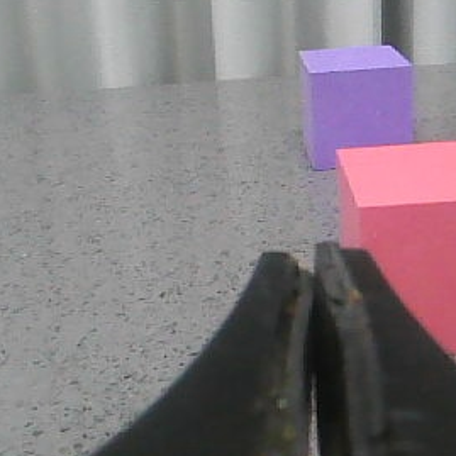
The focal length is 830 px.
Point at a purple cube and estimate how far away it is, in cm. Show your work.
Location: (355, 87)
Edge pixels: (304, 109), (412, 104)
Span in pixels = sqrt((412 - 304)^2 + (109 - 104)^2) = 108 px
Actual span ≈ 6.4 cm
Distance = focal length * actual span / span in pixels = 830 * 6.4 / 108 = 49.2 cm
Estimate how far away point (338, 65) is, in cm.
48.7
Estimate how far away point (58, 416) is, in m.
0.28
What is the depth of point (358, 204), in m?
0.29
